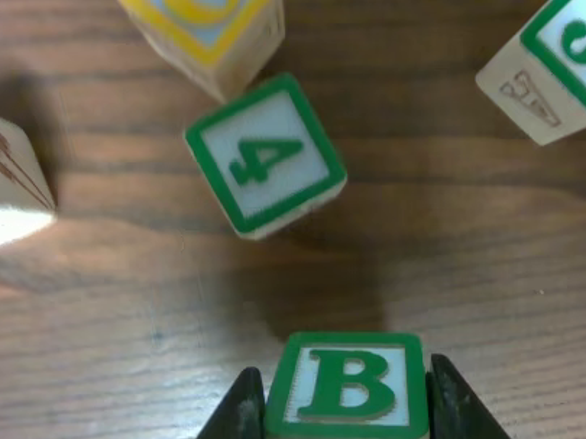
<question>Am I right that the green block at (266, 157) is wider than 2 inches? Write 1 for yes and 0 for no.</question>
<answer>0</answer>
